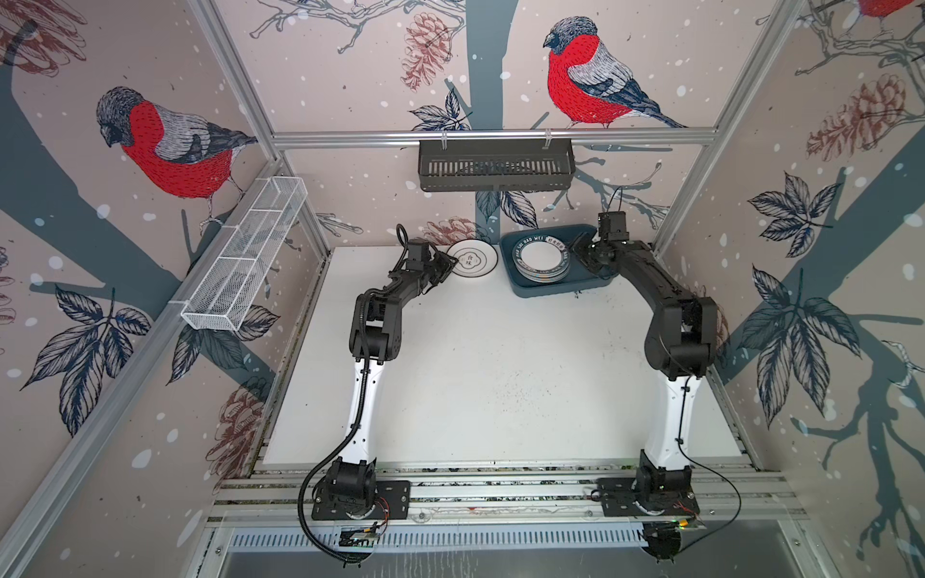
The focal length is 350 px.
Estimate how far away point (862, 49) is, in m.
0.594
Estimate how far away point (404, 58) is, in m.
0.827
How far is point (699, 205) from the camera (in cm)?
107.3
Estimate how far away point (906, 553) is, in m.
0.553
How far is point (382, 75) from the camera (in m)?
0.853
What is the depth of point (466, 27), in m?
0.791
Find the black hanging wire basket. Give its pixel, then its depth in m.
(473, 165), 1.075 m
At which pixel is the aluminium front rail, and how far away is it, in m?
(442, 494), 0.757 m
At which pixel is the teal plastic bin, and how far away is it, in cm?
(522, 286), 107.6 cm
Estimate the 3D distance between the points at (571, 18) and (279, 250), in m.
0.841
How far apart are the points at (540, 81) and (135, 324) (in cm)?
97.1
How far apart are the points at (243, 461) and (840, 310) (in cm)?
128.5
